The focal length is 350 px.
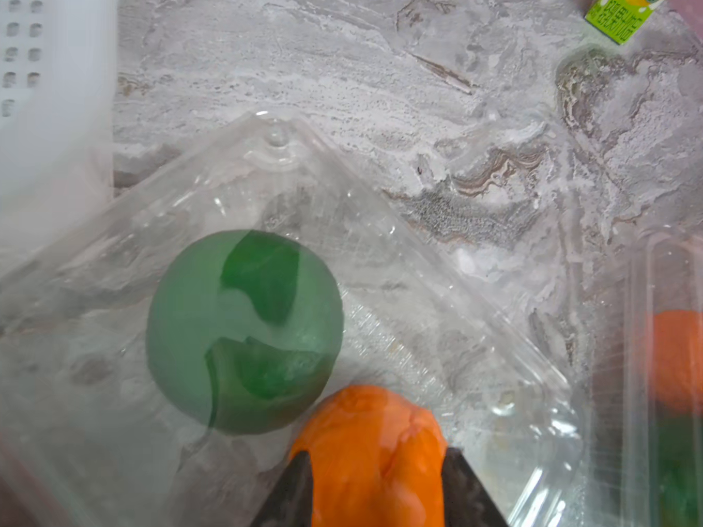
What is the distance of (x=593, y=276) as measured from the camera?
0.713 ft

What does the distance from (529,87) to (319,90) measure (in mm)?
168

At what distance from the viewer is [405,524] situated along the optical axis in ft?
0.296

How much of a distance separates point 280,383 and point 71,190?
149 millimetres

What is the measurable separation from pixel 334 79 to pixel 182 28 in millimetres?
97

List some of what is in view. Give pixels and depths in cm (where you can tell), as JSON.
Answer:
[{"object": "clear box", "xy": [273, 140]}, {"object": "orange fruit", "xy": [363, 419], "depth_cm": 11.4}]

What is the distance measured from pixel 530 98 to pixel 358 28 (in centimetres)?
14.0

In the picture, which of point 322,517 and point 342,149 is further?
point 342,149

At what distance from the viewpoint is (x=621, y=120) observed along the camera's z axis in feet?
0.899

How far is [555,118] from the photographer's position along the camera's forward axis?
260mm

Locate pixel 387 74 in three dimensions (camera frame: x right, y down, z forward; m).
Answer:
(0.027, -0.124, 0.245)

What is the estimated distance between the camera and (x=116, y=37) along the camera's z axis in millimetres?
217

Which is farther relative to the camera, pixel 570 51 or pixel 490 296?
pixel 570 51

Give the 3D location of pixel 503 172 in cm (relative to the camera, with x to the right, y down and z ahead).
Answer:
(10.5, -5.9, 23.3)

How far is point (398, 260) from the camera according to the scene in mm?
199

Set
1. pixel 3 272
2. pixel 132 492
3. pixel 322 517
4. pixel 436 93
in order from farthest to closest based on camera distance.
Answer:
pixel 436 93, pixel 3 272, pixel 132 492, pixel 322 517

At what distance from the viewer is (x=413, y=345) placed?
0.183 meters

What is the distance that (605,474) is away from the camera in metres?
0.176
